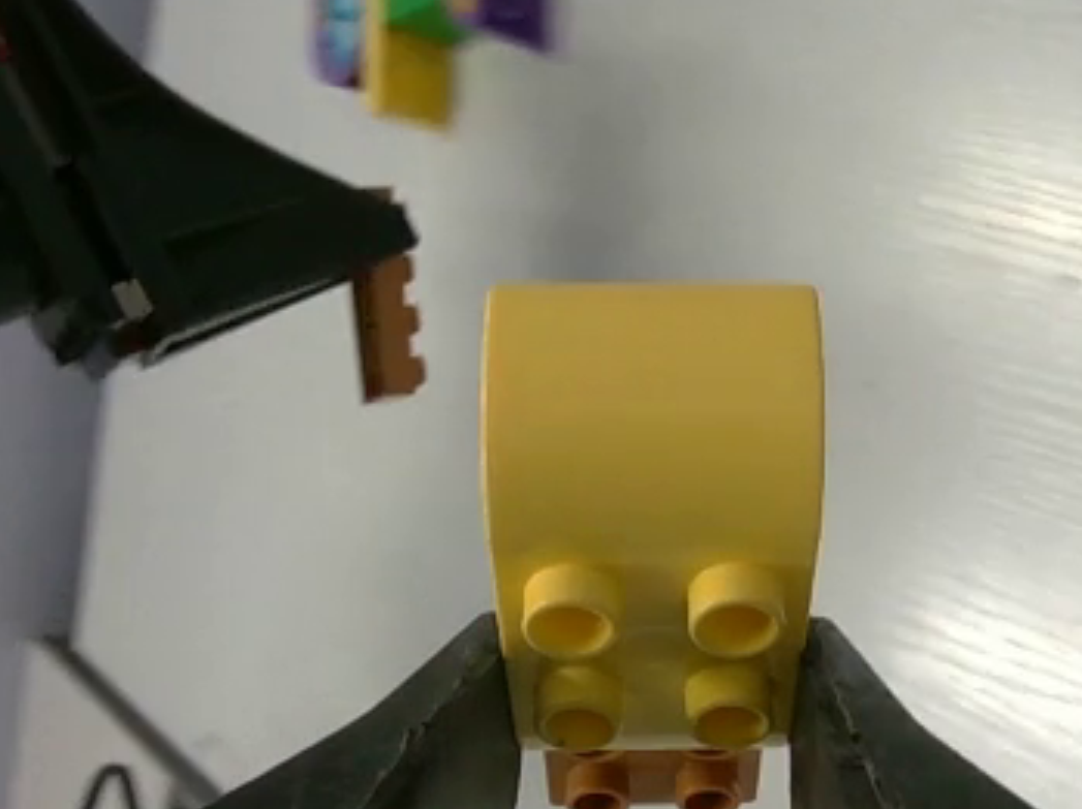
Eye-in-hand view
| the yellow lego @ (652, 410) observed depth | 11.3 centimeters. |
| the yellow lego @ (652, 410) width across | 3.2 centimeters. |
